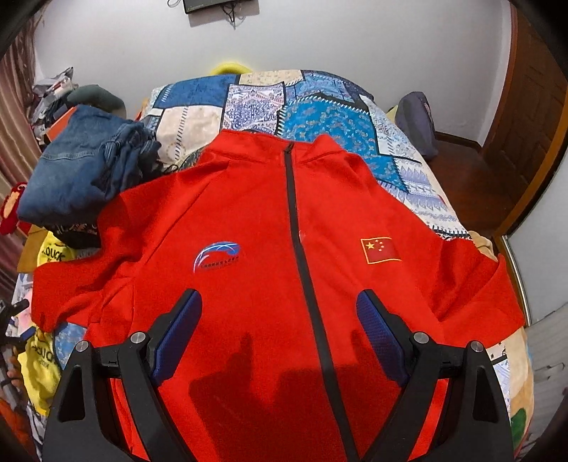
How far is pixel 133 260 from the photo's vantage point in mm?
251

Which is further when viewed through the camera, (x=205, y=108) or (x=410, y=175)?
(x=205, y=108)

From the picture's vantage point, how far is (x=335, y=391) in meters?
0.132

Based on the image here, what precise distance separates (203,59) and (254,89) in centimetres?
85.9

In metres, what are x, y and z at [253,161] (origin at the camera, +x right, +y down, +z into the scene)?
(-0.034, -0.110, 0.310)

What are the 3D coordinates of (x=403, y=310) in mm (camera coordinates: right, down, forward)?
(123, 72, 176)

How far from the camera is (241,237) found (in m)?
0.243

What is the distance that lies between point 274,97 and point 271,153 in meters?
0.319

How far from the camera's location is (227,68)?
1020mm

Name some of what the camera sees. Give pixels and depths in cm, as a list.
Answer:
- red zip jacket (249,226): 25.1 cm
- patchwork bedspread (320,114): 42.1 cm

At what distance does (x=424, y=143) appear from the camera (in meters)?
1.033

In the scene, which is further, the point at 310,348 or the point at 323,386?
the point at 310,348

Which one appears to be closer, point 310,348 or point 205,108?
point 310,348

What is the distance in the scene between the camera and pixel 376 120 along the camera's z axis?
17.55 inches

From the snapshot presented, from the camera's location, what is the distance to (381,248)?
23.5 cm

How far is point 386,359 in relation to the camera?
0.232 ft

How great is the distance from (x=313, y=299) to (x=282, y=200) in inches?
5.24

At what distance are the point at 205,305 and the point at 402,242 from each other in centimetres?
24.6
